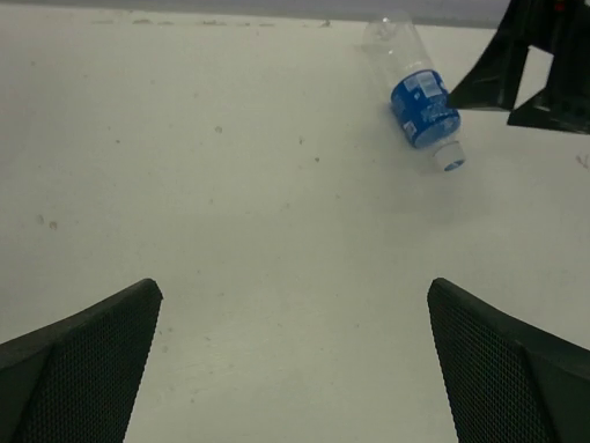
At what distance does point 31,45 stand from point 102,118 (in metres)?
0.099

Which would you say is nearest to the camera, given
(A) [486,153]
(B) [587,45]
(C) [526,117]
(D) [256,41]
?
(B) [587,45]

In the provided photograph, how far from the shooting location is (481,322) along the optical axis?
3.75 inches

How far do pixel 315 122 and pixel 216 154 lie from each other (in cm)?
12.5

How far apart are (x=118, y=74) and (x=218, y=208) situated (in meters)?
0.170

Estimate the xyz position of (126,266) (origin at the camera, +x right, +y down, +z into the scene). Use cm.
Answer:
(-13.9, 3.7, 37.6)

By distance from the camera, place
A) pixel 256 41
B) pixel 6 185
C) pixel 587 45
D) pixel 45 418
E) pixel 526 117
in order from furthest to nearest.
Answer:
pixel 256 41 > pixel 526 117 > pixel 6 185 > pixel 587 45 > pixel 45 418

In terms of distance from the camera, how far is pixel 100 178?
1.320 ft

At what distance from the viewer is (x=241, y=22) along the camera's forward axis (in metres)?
0.542

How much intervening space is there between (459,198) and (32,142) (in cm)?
44.8

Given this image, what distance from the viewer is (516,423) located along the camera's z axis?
0.072 m

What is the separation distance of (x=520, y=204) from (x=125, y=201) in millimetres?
468

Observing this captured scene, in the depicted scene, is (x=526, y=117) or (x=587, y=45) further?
(x=526, y=117)

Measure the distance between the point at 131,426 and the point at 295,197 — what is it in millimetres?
250

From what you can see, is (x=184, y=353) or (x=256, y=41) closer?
(x=184, y=353)

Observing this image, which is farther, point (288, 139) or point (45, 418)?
point (288, 139)

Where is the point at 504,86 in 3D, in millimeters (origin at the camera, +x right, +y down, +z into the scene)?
(165, -107, 350)

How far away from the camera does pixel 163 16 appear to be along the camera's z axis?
50.6cm

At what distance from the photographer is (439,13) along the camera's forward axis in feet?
2.325

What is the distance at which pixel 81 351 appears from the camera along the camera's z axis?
0.377ft

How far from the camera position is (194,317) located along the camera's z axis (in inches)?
14.81

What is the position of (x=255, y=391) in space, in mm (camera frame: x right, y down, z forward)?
(-33, 139, 365)

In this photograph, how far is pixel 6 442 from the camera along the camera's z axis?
8.7 cm
